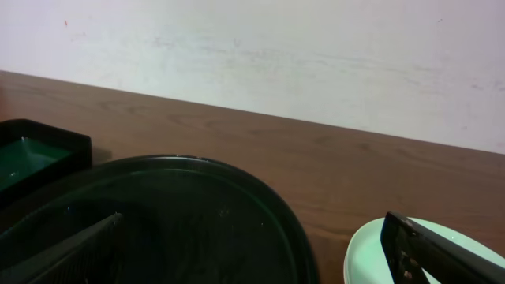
In the gripper's forward direction, the gap from the tips to the pale mint round plate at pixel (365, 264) measures 0.118 m.
Getting the TCP in line with the pale mint round plate takes 0.120 m right and 0.157 m down.
